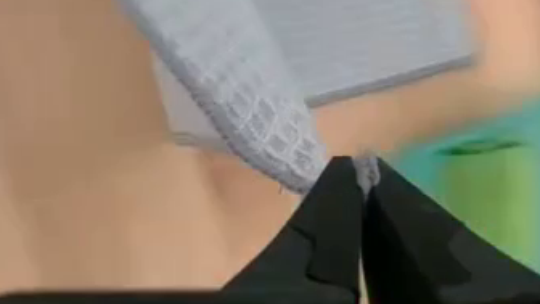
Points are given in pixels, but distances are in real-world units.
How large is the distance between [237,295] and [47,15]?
284mm

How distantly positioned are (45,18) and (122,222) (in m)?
0.117

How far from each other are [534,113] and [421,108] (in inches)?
3.55

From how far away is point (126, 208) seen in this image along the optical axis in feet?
0.972

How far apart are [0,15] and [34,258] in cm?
12.7

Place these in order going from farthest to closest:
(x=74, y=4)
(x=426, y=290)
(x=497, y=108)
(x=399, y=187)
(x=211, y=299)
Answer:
(x=497, y=108) → (x=74, y=4) → (x=399, y=187) → (x=426, y=290) → (x=211, y=299)

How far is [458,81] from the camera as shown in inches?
13.50

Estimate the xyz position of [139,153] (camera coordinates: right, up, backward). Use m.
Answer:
(-0.071, 0.000, -0.297)

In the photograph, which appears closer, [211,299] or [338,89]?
[211,299]

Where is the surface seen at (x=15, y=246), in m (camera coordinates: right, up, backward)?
(-0.129, -0.048, -0.285)

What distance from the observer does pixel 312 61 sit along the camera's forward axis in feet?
1.041

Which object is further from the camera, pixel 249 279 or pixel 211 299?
pixel 249 279

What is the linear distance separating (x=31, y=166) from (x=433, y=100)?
0.795 feet

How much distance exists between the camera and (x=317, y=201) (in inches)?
3.21

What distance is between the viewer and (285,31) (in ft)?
1.024

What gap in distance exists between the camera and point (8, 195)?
0.283 metres

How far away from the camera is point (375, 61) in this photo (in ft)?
1.074

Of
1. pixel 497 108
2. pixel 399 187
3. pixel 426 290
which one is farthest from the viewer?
pixel 497 108

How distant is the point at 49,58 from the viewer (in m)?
0.284

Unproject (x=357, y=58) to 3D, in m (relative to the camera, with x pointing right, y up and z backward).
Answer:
(0.056, 0.059, -0.324)

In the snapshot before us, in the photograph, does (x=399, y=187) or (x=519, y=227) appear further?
(x=519, y=227)

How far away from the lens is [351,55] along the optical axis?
32.3 centimetres
